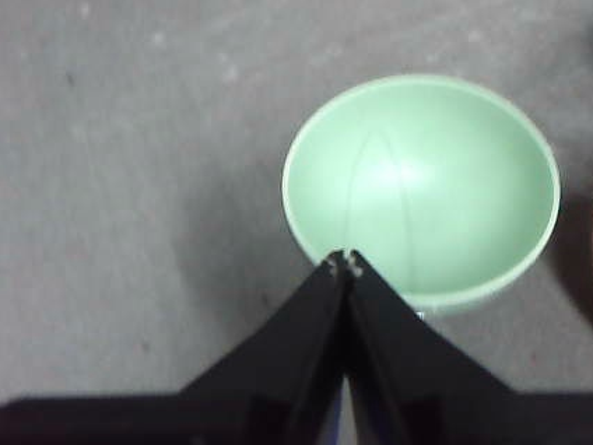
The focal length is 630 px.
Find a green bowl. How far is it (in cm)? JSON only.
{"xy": [416, 171], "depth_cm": 41.8}
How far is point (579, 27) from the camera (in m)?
0.516
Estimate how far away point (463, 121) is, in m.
0.396
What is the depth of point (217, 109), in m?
0.489
